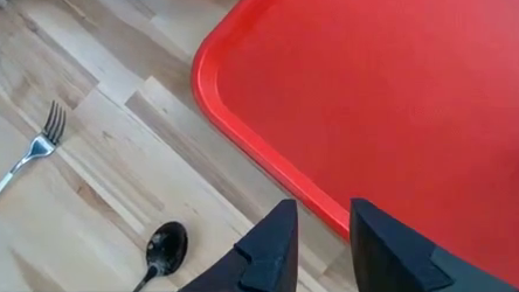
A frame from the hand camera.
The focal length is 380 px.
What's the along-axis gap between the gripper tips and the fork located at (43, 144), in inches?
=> 11.7 in.
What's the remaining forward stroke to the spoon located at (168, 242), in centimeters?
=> 21.6 cm.
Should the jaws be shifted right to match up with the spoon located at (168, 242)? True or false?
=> False.
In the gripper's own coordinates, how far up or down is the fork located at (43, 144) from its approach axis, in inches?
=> 3.3 in down.
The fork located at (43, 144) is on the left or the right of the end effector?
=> Left.
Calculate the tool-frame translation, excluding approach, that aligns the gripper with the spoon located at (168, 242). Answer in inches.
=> 5.1 in left; 6.2 in down.
